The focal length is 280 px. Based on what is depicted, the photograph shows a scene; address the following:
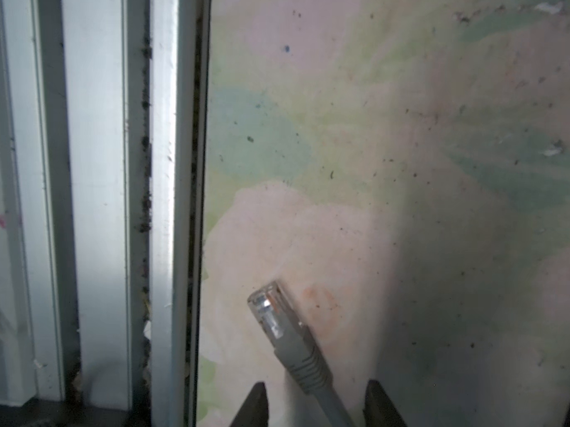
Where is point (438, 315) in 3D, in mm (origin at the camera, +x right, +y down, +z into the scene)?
(60, 38, 102)

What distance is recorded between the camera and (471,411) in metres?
0.106

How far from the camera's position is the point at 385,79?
0.094 meters

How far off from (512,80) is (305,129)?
70 mm

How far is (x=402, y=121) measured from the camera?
9.5cm

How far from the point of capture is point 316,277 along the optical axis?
0.349 feet

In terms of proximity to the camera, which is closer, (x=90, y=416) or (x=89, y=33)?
(x=89, y=33)

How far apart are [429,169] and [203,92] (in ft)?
0.272

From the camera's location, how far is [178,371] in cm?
11.8

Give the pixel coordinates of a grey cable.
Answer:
(338, 419)

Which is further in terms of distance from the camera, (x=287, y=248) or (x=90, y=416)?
(x=90, y=416)

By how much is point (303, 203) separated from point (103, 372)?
0.358ft

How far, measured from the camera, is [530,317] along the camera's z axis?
3.85 inches

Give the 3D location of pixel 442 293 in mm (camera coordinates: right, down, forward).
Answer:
(61, 29, 101)

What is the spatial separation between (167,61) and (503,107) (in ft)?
0.375

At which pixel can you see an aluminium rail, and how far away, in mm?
(161,191), 109 mm

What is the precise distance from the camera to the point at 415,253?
0.100 metres

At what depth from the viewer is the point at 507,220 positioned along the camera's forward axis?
0.095 meters
